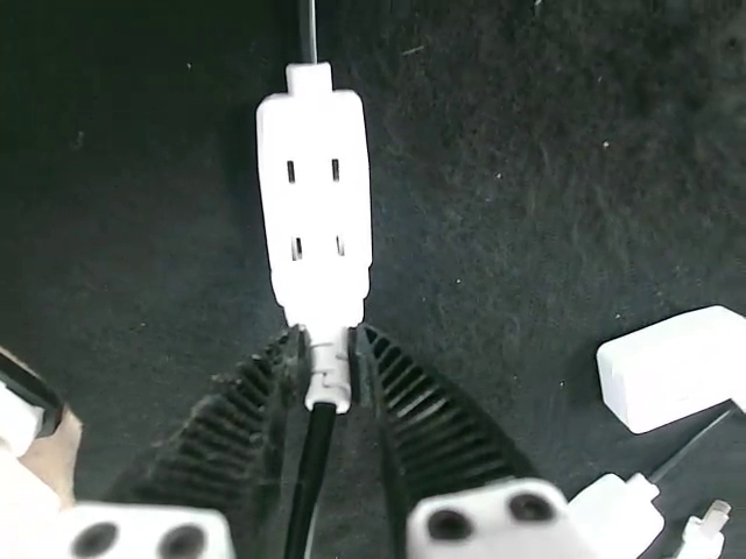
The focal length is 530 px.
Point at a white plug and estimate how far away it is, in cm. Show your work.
Pixel: (311, 144)
Opposite edges: (306, 64), (330, 402)
Apparent span = √((330 − 306)² + (402 − 64)²) = 339 px
True span ≈ 8.5 cm
Distance from the camera = focal length × true span / apparent span = 530 × 8.5 / 339 = 13.3 cm
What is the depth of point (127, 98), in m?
0.147
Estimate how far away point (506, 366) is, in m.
0.196
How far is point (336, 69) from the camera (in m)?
0.148
